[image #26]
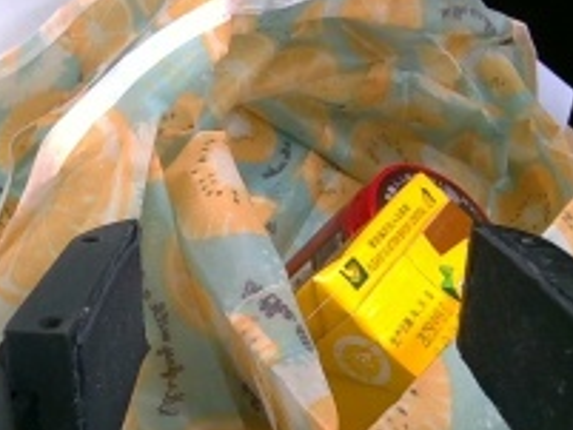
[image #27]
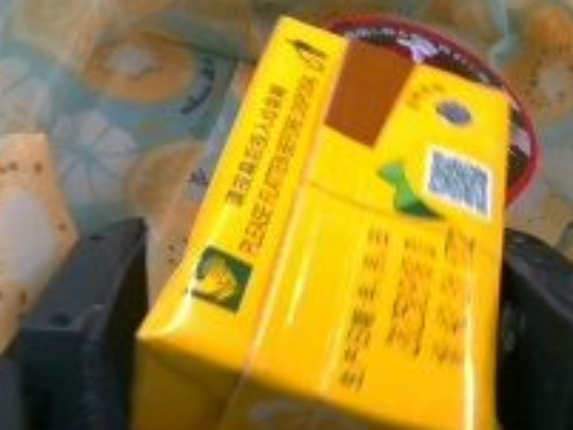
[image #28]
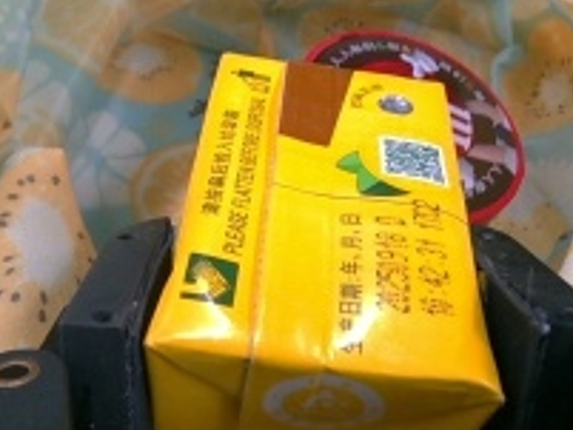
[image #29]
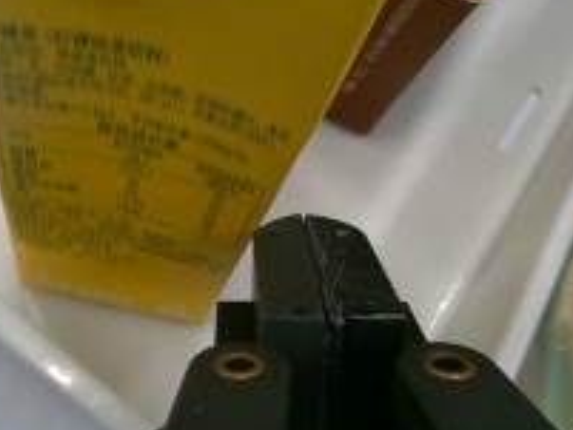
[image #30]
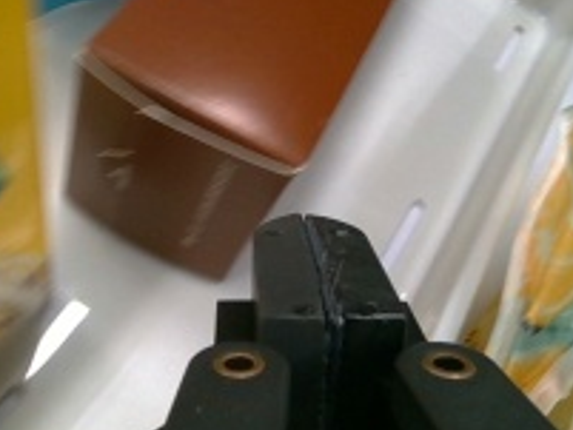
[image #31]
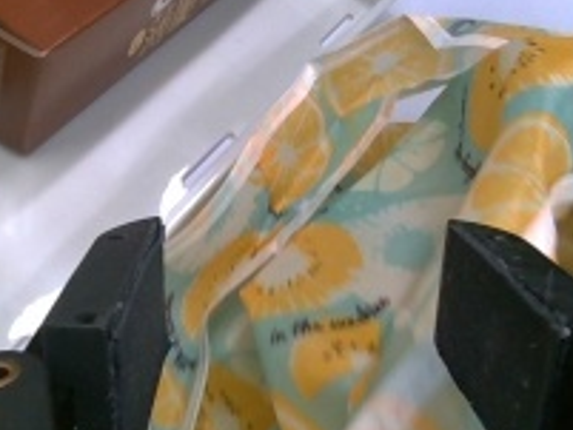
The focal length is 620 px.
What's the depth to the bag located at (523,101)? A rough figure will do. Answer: 15 centimeters.
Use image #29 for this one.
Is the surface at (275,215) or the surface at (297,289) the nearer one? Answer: The surface at (297,289).
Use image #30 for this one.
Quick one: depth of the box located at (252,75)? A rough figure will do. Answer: 13 centimeters.
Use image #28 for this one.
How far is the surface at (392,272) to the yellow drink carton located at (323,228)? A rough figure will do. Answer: 1 centimeter.
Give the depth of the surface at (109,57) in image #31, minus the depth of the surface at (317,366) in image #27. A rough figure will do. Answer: 15 centimeters.
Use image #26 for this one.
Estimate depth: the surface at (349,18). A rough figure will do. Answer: 26 centimeters.
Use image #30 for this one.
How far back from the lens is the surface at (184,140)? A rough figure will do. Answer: 12 centimeters.
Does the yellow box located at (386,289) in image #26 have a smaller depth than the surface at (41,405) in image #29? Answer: No.
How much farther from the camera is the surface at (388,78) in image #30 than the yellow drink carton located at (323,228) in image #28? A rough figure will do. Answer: 14 centimeters.
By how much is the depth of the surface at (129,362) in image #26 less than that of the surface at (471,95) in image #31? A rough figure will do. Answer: 9 centimeters.
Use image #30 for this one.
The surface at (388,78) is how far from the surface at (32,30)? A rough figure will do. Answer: 17 centimeters.
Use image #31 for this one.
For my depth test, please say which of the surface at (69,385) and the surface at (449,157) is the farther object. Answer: The surface at (449,157).
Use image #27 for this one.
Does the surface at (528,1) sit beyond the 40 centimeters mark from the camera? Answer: No.
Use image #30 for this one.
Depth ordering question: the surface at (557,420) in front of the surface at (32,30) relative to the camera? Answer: No.
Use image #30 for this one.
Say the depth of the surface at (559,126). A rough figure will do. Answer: 16 centimeters.
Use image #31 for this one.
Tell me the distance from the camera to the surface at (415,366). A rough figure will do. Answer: 11 centimeters.
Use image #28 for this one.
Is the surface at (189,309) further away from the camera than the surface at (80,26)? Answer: No.
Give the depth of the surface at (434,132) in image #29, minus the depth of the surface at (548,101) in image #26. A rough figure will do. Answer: -34 centimeters.
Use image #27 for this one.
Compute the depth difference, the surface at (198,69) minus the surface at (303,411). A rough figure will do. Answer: 18 centimeters.
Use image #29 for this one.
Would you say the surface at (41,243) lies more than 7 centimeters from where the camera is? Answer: Yes.
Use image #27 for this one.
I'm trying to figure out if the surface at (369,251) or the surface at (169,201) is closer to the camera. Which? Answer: The surface at (369,251).
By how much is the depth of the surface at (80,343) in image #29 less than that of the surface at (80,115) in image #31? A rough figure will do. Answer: 10 centimeters.
